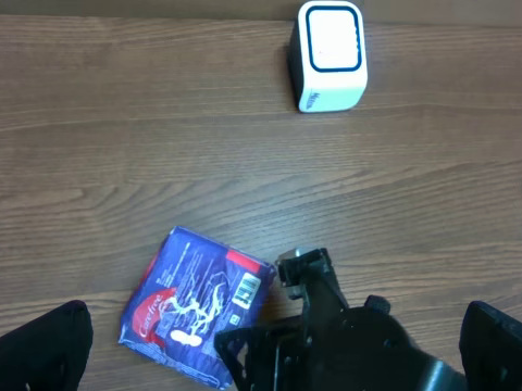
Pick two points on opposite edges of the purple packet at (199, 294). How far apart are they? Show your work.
Actual span ≈ 12.3 cm
Endpoints: (169, 365), (222, 244)
Span in the image = √((222 - 169)² + (365 - 244)²) = 132 px
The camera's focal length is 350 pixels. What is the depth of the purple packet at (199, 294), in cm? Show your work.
Depth = focal length · actual span / span in the image = 350 · 12.3 / 132 = 32.6 cm
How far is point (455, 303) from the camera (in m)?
0.456
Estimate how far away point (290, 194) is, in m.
0.461
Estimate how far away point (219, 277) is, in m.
0.355
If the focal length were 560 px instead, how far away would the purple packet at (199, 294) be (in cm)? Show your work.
Depth = focal length · actual span / span in the image = 560 · 12.3 / 132 = 52.2 cm
